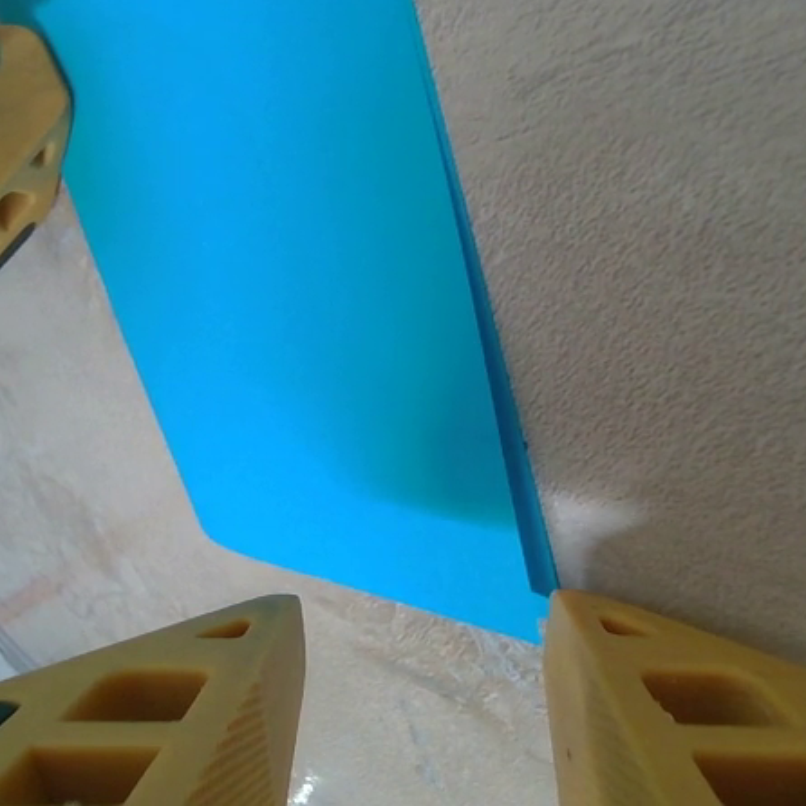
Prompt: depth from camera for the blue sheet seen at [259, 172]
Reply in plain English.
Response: By my estimate, the blue sheet seen at [259, 172] is 101 millimetres from the camera.

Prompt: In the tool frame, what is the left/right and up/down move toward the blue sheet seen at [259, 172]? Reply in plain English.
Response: Depth aside, aligning with the blue sheet seen at [259, 172] needs a move of 24 millimetres left and 52 millimetres up.

